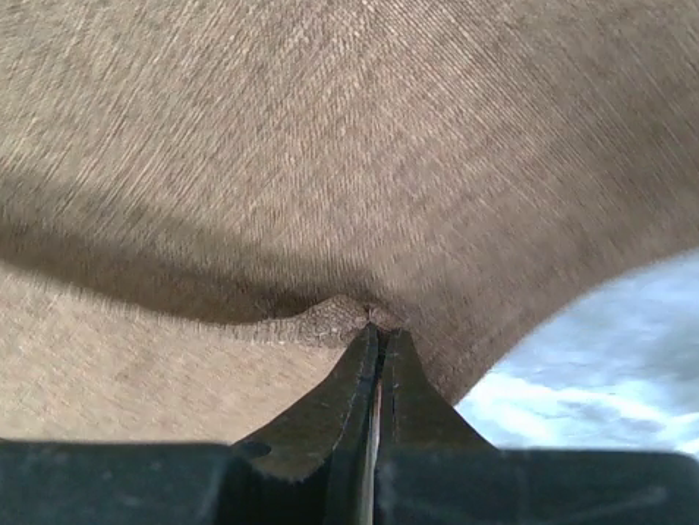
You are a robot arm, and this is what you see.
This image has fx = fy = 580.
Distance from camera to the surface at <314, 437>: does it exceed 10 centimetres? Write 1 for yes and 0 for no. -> 0
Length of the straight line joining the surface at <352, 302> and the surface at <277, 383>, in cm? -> About 4.0 centimetres apart.
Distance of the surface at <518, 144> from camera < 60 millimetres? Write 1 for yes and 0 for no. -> 0
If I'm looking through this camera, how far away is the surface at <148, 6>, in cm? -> I'd say 12.3 centimetres.
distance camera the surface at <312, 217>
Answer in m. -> I'd estimate 0.145 metres.
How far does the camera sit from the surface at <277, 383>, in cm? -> 17.8 centimetres or so.
